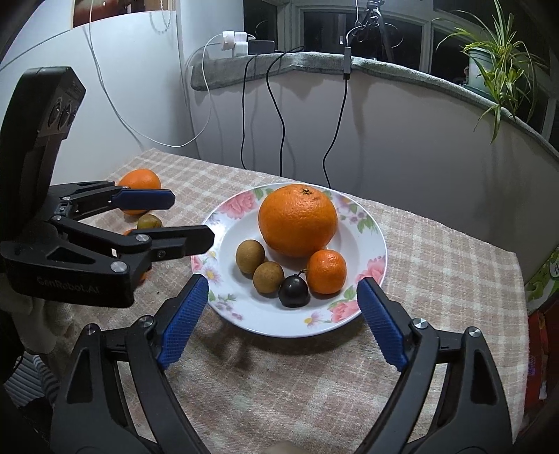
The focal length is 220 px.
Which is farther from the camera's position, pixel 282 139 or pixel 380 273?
pixel 282 139

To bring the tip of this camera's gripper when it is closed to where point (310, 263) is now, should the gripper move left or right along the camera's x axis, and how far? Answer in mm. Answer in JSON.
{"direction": "right", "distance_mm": 23}

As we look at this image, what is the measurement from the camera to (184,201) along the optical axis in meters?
0.296

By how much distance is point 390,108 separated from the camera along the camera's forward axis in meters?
0.332

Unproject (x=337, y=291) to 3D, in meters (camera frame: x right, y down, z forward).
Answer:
(0.046, 0.057, 0.165)

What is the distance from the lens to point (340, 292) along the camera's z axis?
0.168 m

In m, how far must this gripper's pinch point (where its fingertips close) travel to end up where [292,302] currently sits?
0.047

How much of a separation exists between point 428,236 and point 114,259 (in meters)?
0.309

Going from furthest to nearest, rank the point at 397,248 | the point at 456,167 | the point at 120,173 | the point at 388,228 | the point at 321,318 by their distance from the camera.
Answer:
the point at 120,173, the point at 456,167, the point at 388,228, the point at 397,248, the point at 321,318

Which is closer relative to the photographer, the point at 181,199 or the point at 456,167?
the point at 181,199

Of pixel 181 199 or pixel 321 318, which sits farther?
pixel 181 199

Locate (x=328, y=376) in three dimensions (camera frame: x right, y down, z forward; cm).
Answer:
(3.6, 11.9, 13.0)

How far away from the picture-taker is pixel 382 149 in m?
0.395

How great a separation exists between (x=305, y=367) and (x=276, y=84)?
1.620 ft

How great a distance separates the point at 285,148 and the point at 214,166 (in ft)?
0.681

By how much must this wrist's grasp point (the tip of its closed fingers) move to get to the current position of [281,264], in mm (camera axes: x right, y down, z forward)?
(-1, 6, 78)

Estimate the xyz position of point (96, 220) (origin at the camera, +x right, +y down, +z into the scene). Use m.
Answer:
(-0.311, 0.001, 0.265)

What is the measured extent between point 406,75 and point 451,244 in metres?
0.296

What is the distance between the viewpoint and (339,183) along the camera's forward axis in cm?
49.7

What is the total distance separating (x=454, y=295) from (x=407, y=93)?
1.133 ft

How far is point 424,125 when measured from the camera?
0.315 metres

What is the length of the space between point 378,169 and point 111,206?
0.467 metres

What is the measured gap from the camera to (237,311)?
147 millimetres

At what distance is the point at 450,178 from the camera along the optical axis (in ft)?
1.136

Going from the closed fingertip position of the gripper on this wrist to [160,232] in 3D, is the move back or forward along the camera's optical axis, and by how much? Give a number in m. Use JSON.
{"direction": "back", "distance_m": 0.023}

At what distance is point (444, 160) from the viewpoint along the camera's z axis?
0.332 metres

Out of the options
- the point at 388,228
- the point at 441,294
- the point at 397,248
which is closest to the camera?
the point at 441,294
